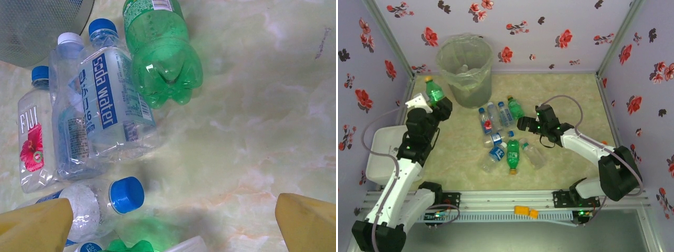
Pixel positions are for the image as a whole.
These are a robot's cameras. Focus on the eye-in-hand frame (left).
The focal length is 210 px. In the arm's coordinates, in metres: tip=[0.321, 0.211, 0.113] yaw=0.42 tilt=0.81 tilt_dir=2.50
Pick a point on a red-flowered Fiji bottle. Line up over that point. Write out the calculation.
Red-flowered Fiji bottle: pixel (34, 136)
Going straight down, the gripper lands at: (225, 191)
Gap right in the image ≈ -0.193 m
Gap up in the image ≈ 0.061 m
Image right, in the arm's axes = (cos(yaw), sin(yaw)) = (cos(0.42), sin(0.42)) = (0.913, 0.408)
Image up, in the arm's axes = (-sin(yaw), cos(yaw)) = (-0.408, 0.913)
Move = gap right * image right + gap up * image up = -0.193 * (0.913, 0.408) + 0.061 * (-0.408, 0.913) = (-0.201, -0.023) m
New position = tip + move = (0.321, 0.211) + (-0.201, -0.023) = (0.120, 0.188) m
Distance to move = sqrt((-0.201)^2 + (-0.023)^2) = 0.202 m
Lined up before moving (within 0.02 m)? 0.202 >= 0.02, so no
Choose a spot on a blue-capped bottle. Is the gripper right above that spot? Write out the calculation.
Blue-capped bottle: pixel (108, 202)
Going straight down, the gripper lands at: (225, 191)
Gap right in the image ≈ -0.098 m
Gap up in the image ≈ -0.008 m
Image right, in the arm's axes = (cos(yaw), sin(yaw)) = (cos(0.42), sin(0.42)) = (0.913, 0.408)
Image up, in the arm's axes = (-sin(yaw), cos(yaw)) = (-0.408, 0.913)
Move = gap right * image right + gap up * image up = -0.098 * (0.913, 0.408) + (-0.008) * (-0.408, 0.913) = (-0.086, -0.047) m
New position = tip + move = (0.321, 0.211) + (-0.086, -0.047) = (0.235, 0.164) m
Distance to move = sqrt((-0.086)^2 + (-0.047)^2) = 0.098 m
Lined up (within 0.02 m)? 0.098 >= 0.02, so no
